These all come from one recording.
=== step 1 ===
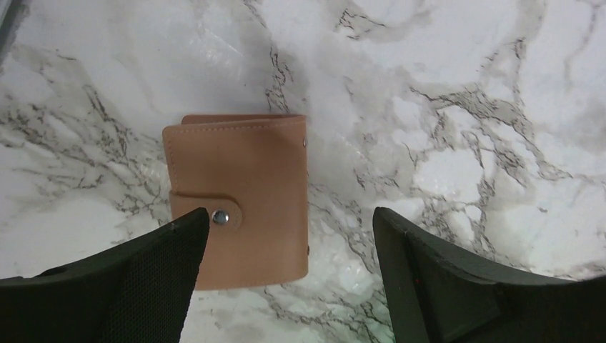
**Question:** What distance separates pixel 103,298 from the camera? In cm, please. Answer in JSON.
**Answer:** {"value_cm": 7.0}

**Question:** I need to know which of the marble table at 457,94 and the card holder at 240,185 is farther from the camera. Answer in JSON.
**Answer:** {"value": "marble table"}

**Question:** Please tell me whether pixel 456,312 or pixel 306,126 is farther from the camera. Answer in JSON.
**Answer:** {"value": "pixel 306,126"}

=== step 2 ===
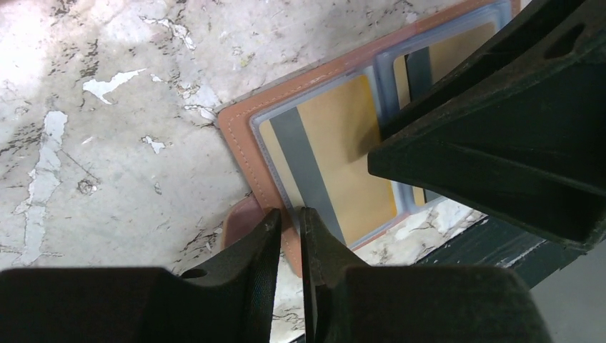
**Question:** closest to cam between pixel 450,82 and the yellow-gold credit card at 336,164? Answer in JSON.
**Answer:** {"value": "pixel 450,82"}

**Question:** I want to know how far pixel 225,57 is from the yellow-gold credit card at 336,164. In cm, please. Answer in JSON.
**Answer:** {"value_cm": 6.8}

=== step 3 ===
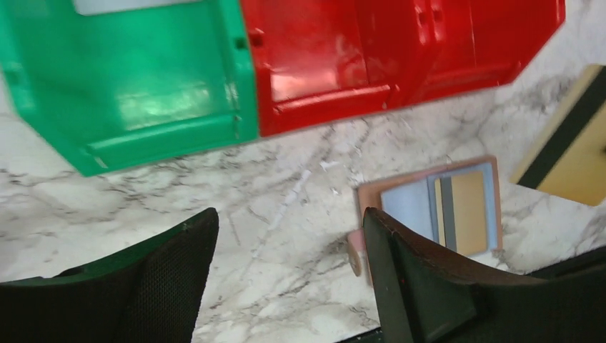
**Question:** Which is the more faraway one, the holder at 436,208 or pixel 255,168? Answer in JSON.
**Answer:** {"value": "holder at 436,208"}

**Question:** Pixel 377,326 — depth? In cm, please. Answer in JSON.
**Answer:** {"value_cm": 31.5}

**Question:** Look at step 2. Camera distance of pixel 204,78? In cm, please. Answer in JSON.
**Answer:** {"value_cm": 11.9}

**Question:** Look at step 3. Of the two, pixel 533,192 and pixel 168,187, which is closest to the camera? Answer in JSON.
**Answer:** {"value": "pixel 168,187"}

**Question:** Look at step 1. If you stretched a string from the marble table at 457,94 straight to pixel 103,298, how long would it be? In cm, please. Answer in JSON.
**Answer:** {"value_cm": 21.6}

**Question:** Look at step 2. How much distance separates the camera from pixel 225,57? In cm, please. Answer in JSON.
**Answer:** {"value_cm": 11.9}

